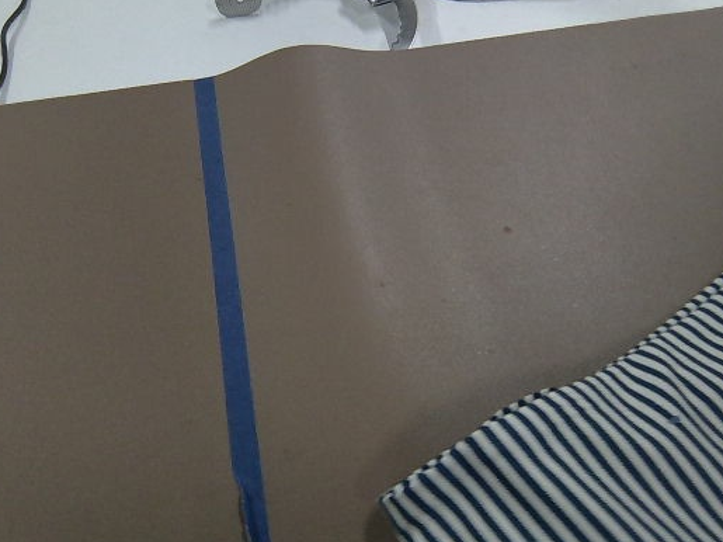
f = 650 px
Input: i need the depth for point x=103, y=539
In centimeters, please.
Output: 22.0 cm
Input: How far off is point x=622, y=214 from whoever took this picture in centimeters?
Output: 28.6 cm
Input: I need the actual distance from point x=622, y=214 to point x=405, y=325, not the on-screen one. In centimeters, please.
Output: 11.1 cm
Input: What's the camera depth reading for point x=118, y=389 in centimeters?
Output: 24.7 cm
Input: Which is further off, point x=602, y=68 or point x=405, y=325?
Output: Point x=602, y=68
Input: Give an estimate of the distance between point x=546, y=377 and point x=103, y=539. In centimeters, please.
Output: 16.8 cm
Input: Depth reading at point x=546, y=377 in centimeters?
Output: 24.9 cm
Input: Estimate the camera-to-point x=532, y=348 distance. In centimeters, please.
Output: 25.4 cm
